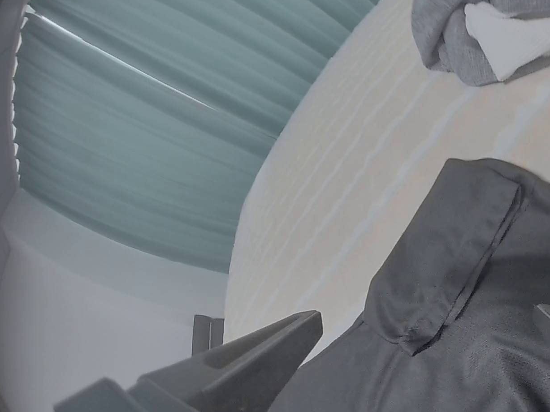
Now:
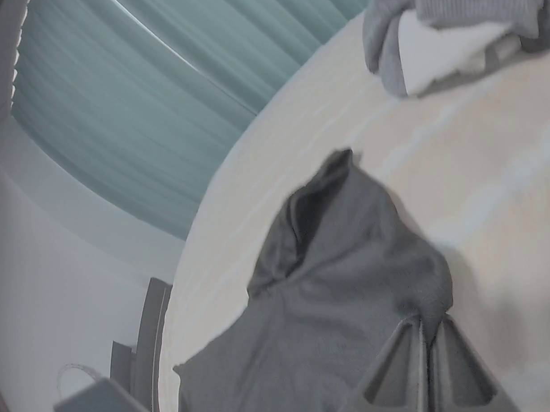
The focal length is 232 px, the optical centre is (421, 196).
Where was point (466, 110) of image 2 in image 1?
out of view
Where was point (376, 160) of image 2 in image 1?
[484, 144]
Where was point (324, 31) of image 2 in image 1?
[328, 46]
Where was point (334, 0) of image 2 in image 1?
[333, 14]
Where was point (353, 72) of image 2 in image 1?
[397, 72]
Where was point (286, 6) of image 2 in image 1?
[286, 28]
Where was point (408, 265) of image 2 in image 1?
out of view
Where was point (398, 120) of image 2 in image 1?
[491, 105]
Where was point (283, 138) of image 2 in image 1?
[332, 149]
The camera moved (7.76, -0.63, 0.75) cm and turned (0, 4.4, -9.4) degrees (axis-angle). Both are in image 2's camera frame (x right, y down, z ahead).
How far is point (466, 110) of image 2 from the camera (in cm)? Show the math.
Same point in image 1: out of view, so can't triangulate
Depth ≈ 15.0 cm
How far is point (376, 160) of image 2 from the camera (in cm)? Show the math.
Same point in image 1: (484, 144)
Lens distortion: small
Corrected for the turn = (484, 144) rotated by (0, -4.4, 9.4) degrees = (473, 154)
Shift in x = 473 - 376 = 97 px
Pixels from centre = 473 - 421 = 52 px
Depth = (focal length * move right - pixels from centre * move ahead) / shift = (232 * 7.76 - 52 * 0.75) / 97 = (1800.32 - 39) / 97 = 1761.32 / 97 = 18.2 cm
